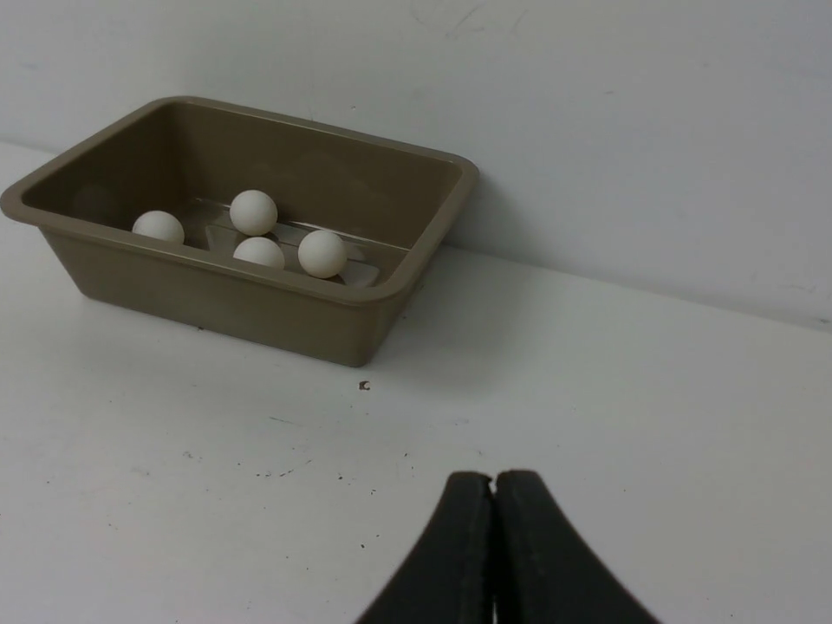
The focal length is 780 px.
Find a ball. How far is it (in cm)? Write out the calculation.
Pixel: (254, 213)
Edges: (231, 202), (275, 223)
Apparent span = √((275 − 231)² + (223 − 202)²) = 49 px
Actual span ≈ 4.0 cm
Depth = focal length × actual span ÷ apparent span = 780 × 4.0 ÷ 49 = 63.7 cm
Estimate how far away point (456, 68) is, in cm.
63.1
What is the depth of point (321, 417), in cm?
54.2
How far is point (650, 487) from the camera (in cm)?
51.6
